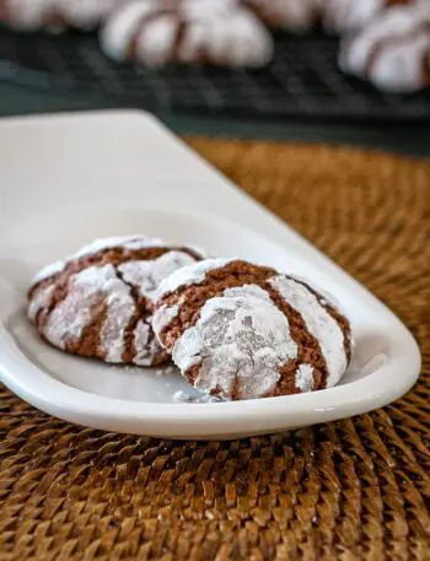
the chocolate crinkle cookie at 251,330 depth - 365 mm
camera depth of pixel 172,319 - 370 mm
pixel 320,446 distance to camera - 369 mm
pixel 364,436 z-depth - 376 mm
straight-line distance the chocolate crinkle cookie at 251,330 to pixel 172,319 - 20 mm
pixel 76,414 depth (from camera) - 345 mm
